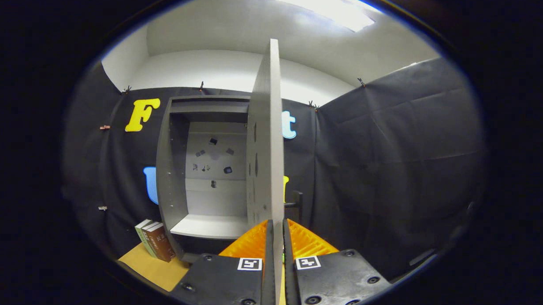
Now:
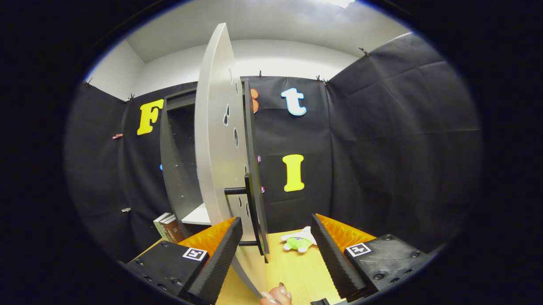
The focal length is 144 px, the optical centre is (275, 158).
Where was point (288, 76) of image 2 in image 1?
[283, 98]
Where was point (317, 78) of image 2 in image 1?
[310, 103]
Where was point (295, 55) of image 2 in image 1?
[293, 79]
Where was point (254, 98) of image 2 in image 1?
hidden
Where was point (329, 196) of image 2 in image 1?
[309, 216]
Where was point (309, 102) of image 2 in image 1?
[299, 126]
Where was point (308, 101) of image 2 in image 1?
[298, 125]
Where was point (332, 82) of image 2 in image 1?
[323, 110]
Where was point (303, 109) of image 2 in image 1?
[294, 133]
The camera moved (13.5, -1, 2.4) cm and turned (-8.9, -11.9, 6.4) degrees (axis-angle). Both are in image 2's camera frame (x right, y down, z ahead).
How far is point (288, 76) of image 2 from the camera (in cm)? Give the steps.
Match in image 1: (283, 98)
Lens distortion: too large to triangulate
Depth by eye ≈ 115.2 cm
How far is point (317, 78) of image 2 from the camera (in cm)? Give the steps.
Match in image 1: (310, 103)
Lens distortion: too large to triangulate
Depth by eye ≈ 118.1 cm
